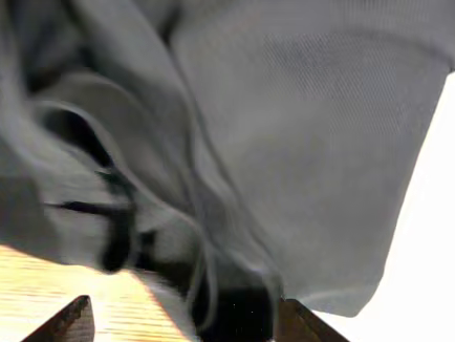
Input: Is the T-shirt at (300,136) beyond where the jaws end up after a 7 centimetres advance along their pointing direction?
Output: no
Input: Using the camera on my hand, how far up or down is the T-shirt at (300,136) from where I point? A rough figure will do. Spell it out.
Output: up four centimetres
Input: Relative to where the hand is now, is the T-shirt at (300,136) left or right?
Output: right
